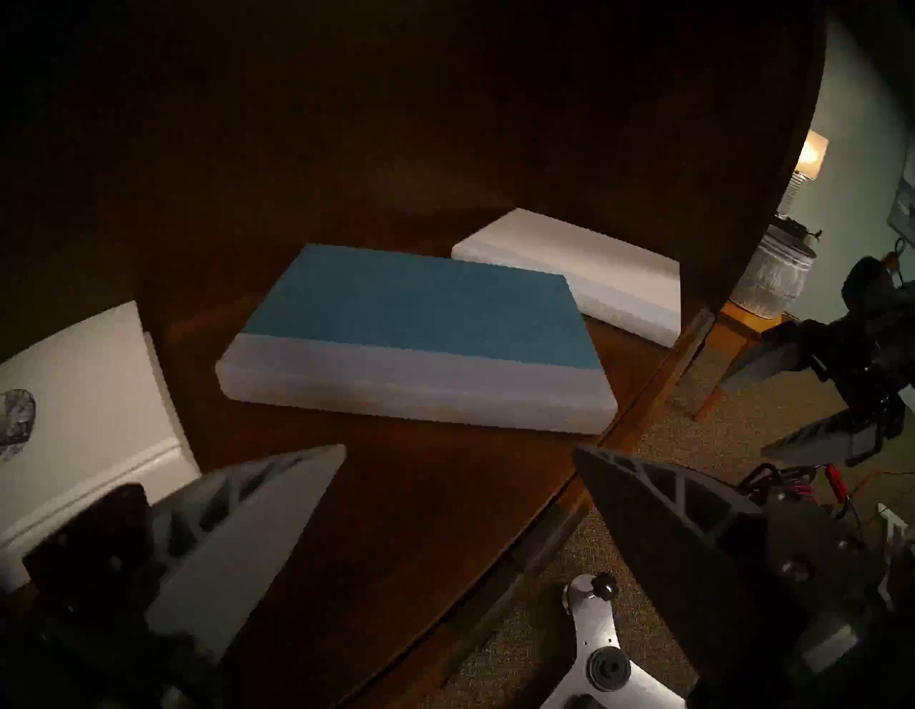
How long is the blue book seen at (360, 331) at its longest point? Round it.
It's 9 inches long.
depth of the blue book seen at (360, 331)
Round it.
I'd say 9 inches.
